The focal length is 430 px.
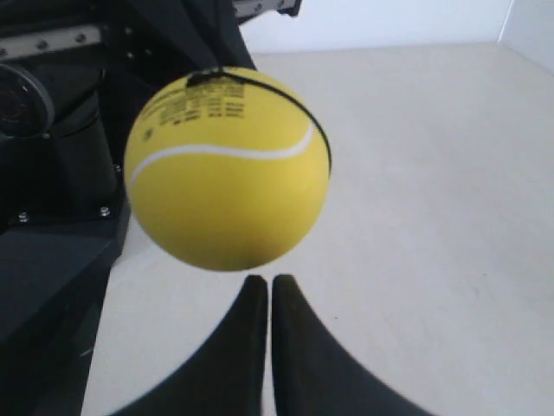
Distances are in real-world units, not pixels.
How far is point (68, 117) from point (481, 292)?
378 mm

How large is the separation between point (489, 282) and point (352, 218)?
0.450 ft

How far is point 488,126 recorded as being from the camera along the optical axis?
1.998ft

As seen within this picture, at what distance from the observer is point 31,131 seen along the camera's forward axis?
0.336 meters

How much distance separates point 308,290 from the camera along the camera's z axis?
0.371 metres

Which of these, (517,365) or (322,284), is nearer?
(517,365)

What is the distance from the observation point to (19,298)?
35.5 cm

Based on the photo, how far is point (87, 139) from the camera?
14.72 inches

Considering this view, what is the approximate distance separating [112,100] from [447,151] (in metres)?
0.413

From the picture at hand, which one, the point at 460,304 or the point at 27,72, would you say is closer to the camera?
the point at 27,72

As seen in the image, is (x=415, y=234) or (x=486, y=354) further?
(x=415, y=234)

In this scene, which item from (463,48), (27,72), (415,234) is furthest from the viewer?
(463,48)

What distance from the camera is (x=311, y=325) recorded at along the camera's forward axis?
0.089 meters

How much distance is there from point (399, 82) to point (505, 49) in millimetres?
302

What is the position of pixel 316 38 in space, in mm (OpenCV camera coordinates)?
(77, -290, 818)

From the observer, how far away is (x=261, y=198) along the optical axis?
0.366ft

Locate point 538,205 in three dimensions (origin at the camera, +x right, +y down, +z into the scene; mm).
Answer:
(286, 17, 469)

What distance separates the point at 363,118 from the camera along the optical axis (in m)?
0.625

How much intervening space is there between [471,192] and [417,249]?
0.123 metres

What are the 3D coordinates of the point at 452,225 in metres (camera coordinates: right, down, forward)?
(0.181, 0.036, 0.441)

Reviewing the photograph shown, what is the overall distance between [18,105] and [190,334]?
215 millimetres

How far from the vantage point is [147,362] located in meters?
0.317

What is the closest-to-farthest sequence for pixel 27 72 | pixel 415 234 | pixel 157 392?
1. pixel 157 392
2. pixel 27 72
3. pixel 415 234
